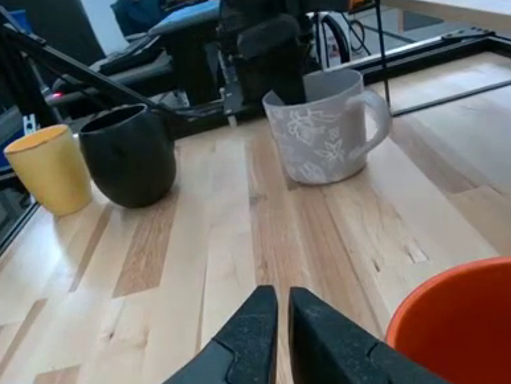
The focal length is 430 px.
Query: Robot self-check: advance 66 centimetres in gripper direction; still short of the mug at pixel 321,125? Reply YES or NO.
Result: NO
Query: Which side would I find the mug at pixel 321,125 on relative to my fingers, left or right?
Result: Right
